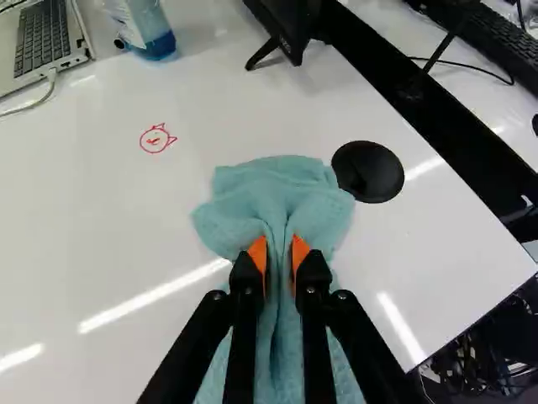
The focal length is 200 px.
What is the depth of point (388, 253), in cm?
21.3
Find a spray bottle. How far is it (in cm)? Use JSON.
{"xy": [150, 30], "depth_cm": 29.4}
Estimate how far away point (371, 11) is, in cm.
37.1
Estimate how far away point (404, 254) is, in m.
0.213
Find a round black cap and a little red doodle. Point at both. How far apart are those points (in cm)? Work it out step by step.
Round black cap: pixel (367, 172), depth: about 24.7 cm
Little red doodle: pixel (155, 140), depth: about 27.2 cm
Gap in the image plane: about 28.2 cm
Depth gap = 27.2 - 24.7 = 2.5 cm
Straight-line distance = sqrt(gap in the image plane^2 + depth gap^2) = sqrt(28.2^2 + 2.5^2) = 28.3 cm
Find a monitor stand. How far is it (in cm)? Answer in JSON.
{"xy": [290, 31], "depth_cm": 23.7}
